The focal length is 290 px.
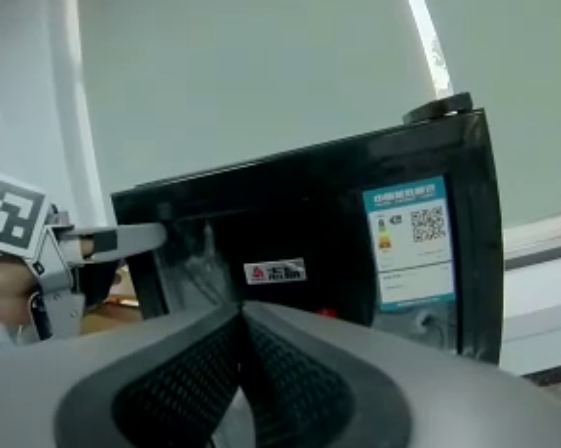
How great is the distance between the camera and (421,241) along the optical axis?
22.4cm

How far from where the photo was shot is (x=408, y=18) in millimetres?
801

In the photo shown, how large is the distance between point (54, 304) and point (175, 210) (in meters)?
0.139

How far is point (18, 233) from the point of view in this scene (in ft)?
0.555

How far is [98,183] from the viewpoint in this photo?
1.402 meters

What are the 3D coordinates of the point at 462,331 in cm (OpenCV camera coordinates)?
(15.5, 9.6, 23.4)

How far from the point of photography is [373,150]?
0.214m

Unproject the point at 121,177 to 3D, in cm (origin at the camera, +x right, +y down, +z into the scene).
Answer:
(-81.3, -21.6, 134.8)

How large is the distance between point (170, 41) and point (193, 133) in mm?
442

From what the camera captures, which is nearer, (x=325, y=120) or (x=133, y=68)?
(x=325, y=120)

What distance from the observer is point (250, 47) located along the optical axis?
3.213 ft

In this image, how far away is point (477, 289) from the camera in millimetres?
220

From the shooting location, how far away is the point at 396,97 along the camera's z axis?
2.970 feet

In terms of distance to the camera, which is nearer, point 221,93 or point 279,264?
point 279,264

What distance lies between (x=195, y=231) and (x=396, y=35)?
971mm

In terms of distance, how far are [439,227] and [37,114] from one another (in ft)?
6.128

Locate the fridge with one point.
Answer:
(344,239)

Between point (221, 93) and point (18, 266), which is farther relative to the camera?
point (221, 93)
